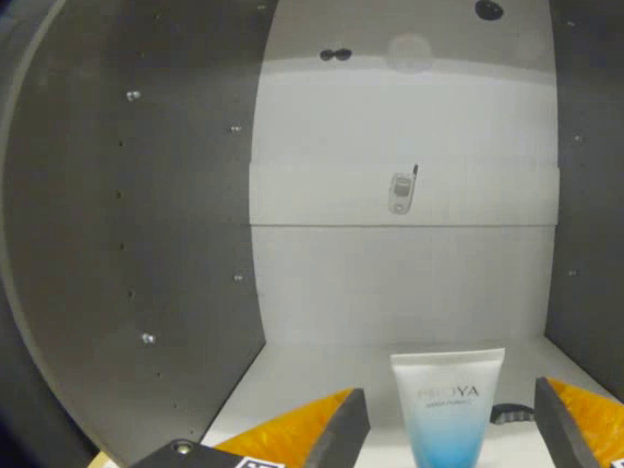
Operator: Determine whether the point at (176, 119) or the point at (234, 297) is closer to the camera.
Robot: The point at (176, 119).
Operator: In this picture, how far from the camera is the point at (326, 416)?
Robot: 12.4 cm.
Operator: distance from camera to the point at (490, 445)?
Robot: 20.8 cm.
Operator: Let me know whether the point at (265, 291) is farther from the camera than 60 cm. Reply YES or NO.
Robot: NO.
